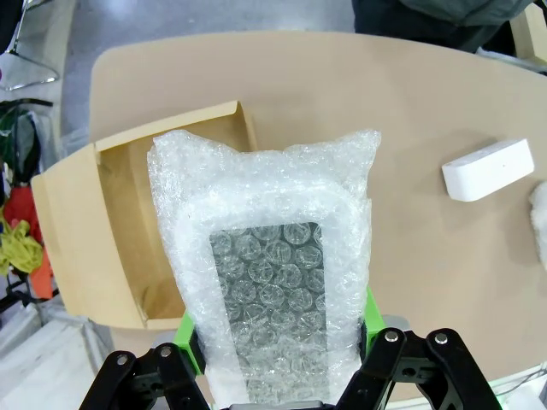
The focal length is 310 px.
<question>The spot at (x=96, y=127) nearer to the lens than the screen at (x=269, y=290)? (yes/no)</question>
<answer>no</answer>
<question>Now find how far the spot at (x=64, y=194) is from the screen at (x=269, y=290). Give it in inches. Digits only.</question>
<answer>15.4</answer>
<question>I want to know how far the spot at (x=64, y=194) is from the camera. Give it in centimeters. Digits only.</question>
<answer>36.4</answer>
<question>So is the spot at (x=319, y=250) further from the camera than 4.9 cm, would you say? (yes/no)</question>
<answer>yes</answer>
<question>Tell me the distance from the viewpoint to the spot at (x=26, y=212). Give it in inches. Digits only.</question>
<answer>45.1</answer>
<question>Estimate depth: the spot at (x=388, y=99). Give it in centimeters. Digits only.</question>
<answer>38.6</answer>
